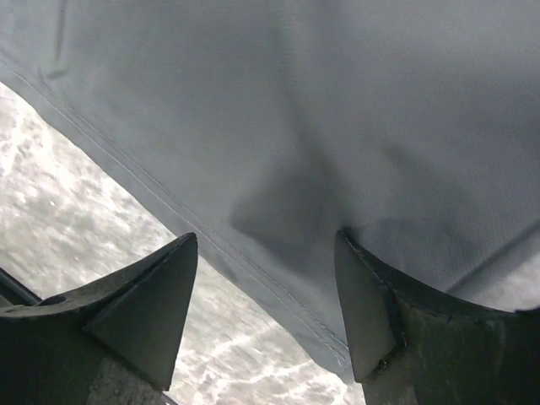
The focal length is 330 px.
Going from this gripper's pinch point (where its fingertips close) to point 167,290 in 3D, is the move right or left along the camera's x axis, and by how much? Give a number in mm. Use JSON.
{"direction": "left", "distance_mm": 31}

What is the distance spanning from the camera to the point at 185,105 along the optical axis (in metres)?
0.16

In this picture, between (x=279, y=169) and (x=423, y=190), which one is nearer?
(x=423, y=190)

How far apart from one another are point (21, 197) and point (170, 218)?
0.468 feet

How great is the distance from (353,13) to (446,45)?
33 mm

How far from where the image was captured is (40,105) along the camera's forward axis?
197 millimetres

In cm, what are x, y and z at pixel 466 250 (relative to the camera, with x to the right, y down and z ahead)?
(7.4, 1.9, 12.8)

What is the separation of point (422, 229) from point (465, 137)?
39 millimetres

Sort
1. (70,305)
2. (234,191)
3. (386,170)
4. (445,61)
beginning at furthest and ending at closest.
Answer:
(234,191) > (386,170) > (445,61) > (70,305)

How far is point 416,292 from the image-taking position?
0.08 m

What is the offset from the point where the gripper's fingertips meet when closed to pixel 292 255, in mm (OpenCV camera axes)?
(13, 8, 14)

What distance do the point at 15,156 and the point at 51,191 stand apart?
36mm

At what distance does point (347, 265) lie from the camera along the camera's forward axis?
12.3 centimetres

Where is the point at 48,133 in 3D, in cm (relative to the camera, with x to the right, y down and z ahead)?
(-14.2, -4.2, 20.5)

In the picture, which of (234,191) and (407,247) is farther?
(234,191)

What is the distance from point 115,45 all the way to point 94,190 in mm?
90

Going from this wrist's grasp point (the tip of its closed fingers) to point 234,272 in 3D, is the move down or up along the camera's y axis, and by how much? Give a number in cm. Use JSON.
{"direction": "down", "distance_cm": 2.1}

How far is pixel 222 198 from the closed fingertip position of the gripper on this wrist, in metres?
0.04

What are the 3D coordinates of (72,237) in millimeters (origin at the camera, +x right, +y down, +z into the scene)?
(-146, 26, 236)

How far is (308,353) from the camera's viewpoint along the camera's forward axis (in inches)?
7.23

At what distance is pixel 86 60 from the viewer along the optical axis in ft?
0.56

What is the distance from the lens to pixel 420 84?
114 mm

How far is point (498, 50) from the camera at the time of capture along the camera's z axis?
0.10 m

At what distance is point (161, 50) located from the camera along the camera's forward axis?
0.15 m

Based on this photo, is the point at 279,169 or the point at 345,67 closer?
the point at 345,67

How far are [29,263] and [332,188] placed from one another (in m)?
0.28

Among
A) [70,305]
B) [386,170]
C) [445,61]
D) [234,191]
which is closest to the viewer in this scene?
[70,305]
